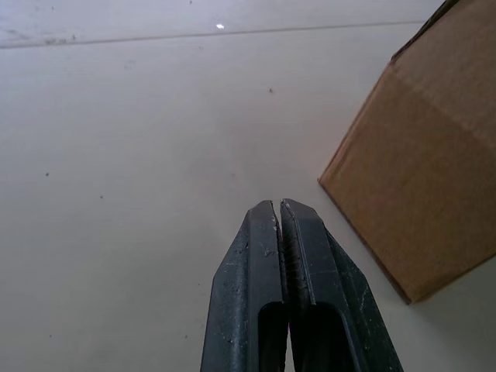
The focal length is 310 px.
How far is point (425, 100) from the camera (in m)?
0.10
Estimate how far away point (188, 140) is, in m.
0.15
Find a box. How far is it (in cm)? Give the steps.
Position in the image: (408, 176)
Edge pixels: (407, 43), (407, 301)
Size in pixels = 301 - 43 = 258 px
Real size ≈ 10.1 cm
Depth = focal length · real size / size in pixels = 310 · 10.1 / 258 = 12.1 cm
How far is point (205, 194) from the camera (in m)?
0.13
